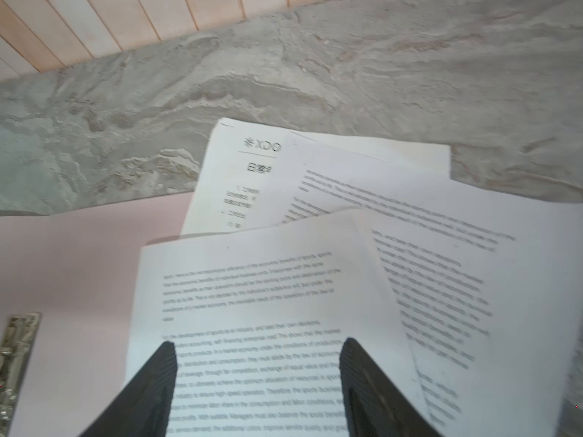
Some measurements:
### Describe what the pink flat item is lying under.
The pink item is partly under white sheets of printed paper.

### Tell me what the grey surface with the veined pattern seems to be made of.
It seems to be made of marble or a marble-look material.

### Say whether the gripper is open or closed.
The gripper is open, with a wide gap between its two dark fingers.

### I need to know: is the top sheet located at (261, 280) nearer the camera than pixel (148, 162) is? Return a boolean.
True

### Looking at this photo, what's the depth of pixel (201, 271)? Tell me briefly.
Somewhere near 20.7 cm.

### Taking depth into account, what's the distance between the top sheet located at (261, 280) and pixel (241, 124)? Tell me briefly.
15.8 cm

